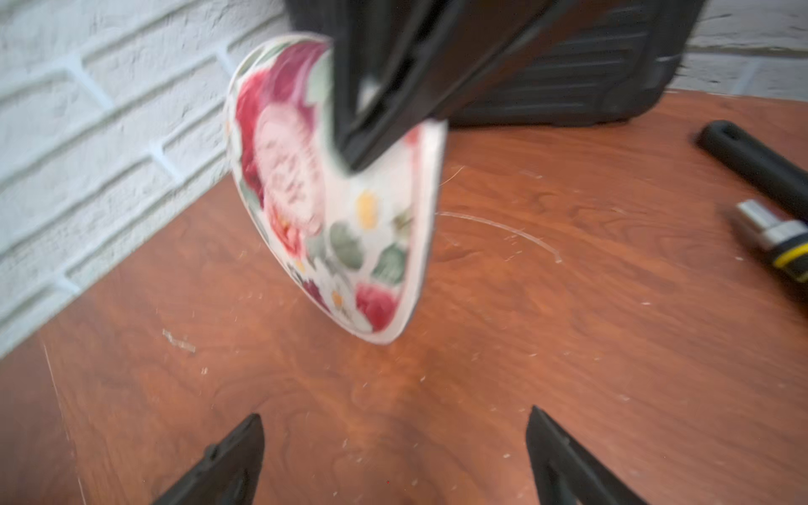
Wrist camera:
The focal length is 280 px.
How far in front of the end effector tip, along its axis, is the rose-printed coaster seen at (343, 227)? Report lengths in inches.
1.7 inches.
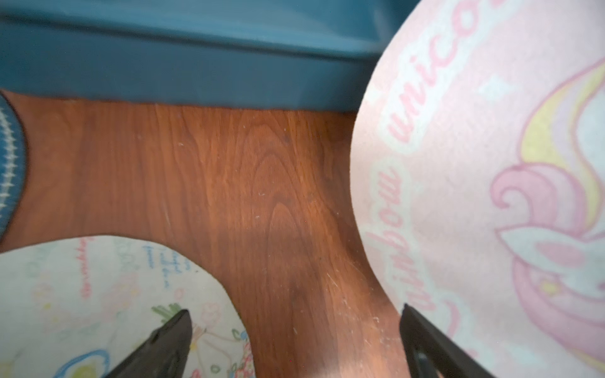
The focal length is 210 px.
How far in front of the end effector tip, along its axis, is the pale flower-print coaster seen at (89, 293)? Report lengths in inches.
0.6 inches.
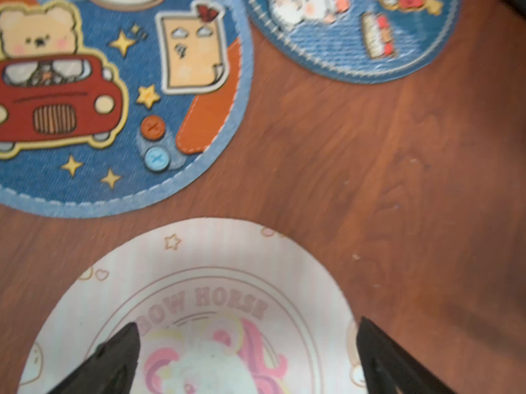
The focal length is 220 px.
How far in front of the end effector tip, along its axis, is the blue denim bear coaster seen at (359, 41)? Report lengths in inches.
4.6 inches.
